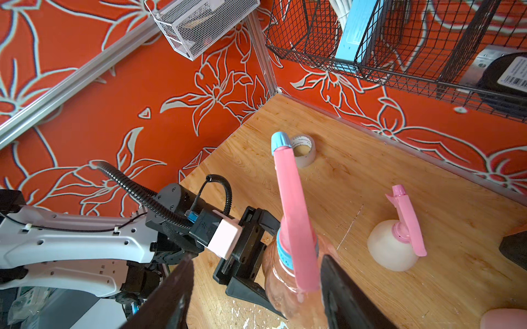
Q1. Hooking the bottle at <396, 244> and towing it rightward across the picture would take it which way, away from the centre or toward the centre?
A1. away from the centre

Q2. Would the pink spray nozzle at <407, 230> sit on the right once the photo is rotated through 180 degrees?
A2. no

